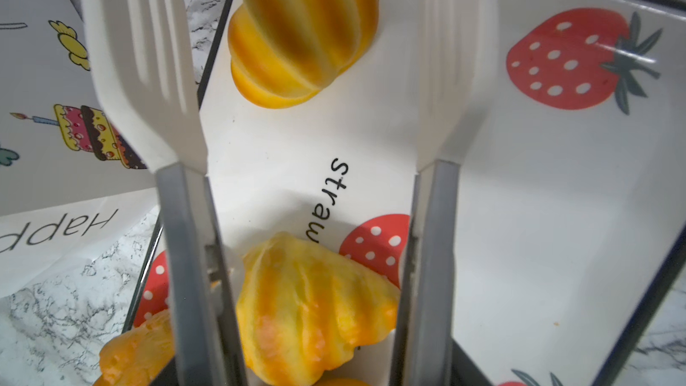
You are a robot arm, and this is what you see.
> From the tips of the fingers, how far forward along the approach axis is the tray at (546, 201)? I need it in cm. Use a full sentence.
The fingertips would draw level with the tray at (546, 201) after a forward move of 6.7 centimeters.
> From the tips of the fingers, how far forward along the approach axis is the ridged oval roll at (303, 29)? I need it in cm. Use a full sentence.
The fingertips would draw level with the ridged oval roll at (303, 29) after a forward move of 8.8 centimeters.
> From the tips of the fingers, how far forward along the approach axis is the croissant at (307, 304)? I need it in cm. Use a full sentence.
The fingertips would draw level with the croissant at (307, 304) after a forward move of 3.9 centimeters.
> Does the tray at (546, 201) appear on the left or right relative to the tool tip? Use a full sentence.
Aligning the TCP with the tray at (546, 201) requires a shift to the right.
> The ridged oval roll at (303, 29) sits on which side of the fingers, left or right? Use a full sentence.
With the gripper as reference, the ridged oval roll at (303, 29) sits to the left.
